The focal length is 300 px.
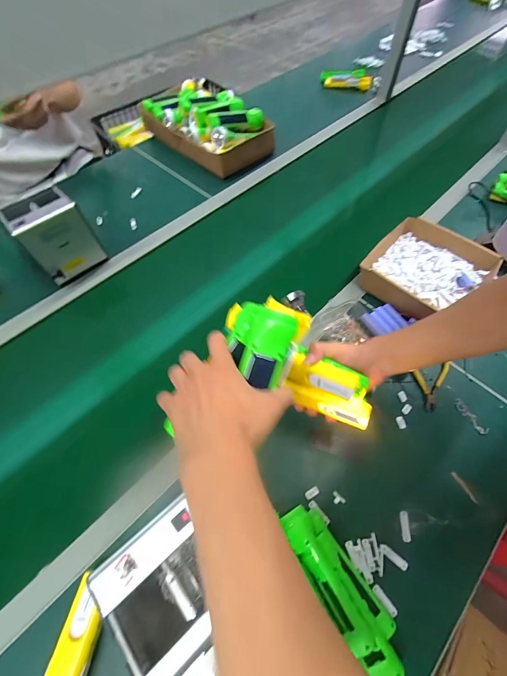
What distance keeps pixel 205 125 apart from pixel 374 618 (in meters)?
1.101

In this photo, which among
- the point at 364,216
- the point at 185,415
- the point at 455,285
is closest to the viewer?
the point at 185,415

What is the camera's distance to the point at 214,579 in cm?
16.4

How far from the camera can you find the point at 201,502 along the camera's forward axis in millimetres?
197

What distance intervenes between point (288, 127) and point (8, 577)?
1601 mm

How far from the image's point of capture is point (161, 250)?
793 mm

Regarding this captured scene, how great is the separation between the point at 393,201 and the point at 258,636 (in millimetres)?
1779

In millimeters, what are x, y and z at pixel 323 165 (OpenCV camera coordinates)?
(249, -608, 1037)

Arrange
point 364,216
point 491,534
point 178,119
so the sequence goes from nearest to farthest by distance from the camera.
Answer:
point 491,534 < point 178,119 < point 364,216

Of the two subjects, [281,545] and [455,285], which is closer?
[281,545]

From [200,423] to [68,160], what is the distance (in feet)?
3.791

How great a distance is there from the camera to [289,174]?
3.147 ft

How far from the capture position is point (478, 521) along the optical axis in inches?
18.50

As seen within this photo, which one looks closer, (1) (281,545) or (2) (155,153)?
(1) (281,545)

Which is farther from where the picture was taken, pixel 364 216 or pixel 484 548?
pixel 364 216

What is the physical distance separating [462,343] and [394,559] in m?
0.321

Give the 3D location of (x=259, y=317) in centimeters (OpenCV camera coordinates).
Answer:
(0.7, -2.1, 29.8)

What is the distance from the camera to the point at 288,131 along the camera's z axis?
1252 millimetres

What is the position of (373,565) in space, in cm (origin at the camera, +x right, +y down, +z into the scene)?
(17.0, 31.8, 43.5)

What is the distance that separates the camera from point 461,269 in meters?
0.654

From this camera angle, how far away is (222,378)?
11.26 inches

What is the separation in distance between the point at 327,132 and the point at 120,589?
48.61 inches

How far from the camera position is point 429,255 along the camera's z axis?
687mm
